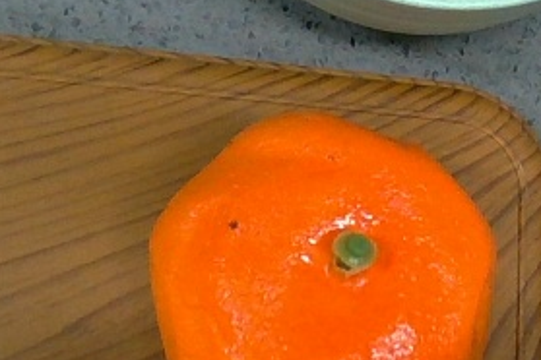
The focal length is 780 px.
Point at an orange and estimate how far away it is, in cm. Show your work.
Position in the image: (322, 285)
Endpoints: (151, 268), (491, 299)
Span in pixels = √((491 - 151)² + (299 - 268)²) = 341 px
True span ≈ 6.6 cm
Distance from the camera = focal length · true span / span in pixels = 780 · 6.6 / 341 = 15.1 cm
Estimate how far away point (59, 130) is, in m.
0.195
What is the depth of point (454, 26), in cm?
18.4
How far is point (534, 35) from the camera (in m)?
0.233
